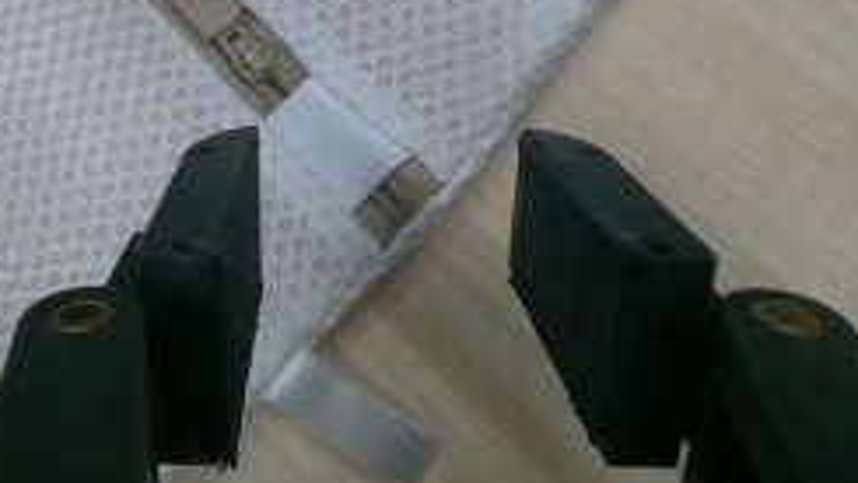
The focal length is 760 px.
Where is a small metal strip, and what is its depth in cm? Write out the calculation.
Position in the image: (355, 418)
Opposite edges: (286, 372), (426, 471)
Span in the image = √((426 - 286)² + (471 - 372)²) = 171 px
Physical span ≈ 3.1 cm
Depth = focal length × physical span / span in the image = 760 × 3.1 / 171 = 13.8 cm
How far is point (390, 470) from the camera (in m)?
0.138
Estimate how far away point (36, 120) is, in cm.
15.7
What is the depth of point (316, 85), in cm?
15.1
